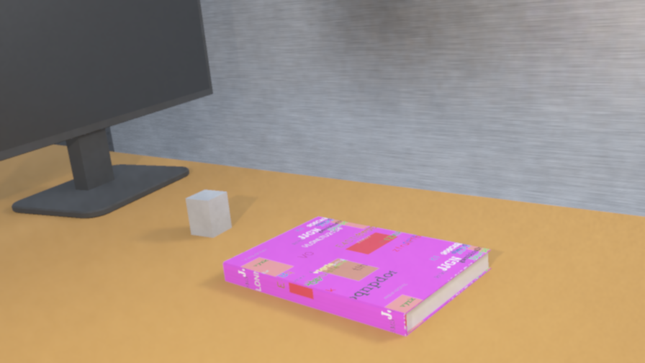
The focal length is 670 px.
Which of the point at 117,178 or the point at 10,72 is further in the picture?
the point at 117,178

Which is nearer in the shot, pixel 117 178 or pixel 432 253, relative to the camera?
pixel 432 253

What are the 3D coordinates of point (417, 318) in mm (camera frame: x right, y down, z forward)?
(74, 107, 525)

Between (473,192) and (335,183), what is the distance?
383 mm

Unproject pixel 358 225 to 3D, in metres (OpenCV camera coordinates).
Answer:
(0.037, 0.046, 0.701)

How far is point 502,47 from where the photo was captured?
1101 millimetres

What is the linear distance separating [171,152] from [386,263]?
120.8 cm

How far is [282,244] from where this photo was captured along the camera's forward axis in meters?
0.668

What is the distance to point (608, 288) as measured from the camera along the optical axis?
1.822 feet

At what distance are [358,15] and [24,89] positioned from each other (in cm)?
63.1

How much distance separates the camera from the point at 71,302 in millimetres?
630

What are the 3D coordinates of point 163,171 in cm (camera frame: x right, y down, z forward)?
(-24.7, -1.6, 104.2)

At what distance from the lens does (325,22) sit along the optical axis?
1306 millimetres

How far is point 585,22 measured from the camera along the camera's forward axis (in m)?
1.011

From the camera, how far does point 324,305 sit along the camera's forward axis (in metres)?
0.562

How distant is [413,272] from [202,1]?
1.093 m

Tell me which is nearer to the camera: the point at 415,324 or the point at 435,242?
the point at 415,324

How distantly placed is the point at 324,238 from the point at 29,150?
437 mm

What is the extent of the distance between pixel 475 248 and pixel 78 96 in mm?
606

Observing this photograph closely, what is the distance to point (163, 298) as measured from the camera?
618 mm

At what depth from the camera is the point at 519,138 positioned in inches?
44.39

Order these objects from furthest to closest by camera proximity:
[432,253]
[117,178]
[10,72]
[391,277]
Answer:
[117,178], [10,72], [432,253], [391,277]

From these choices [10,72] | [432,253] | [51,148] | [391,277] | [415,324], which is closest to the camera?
[415,324]
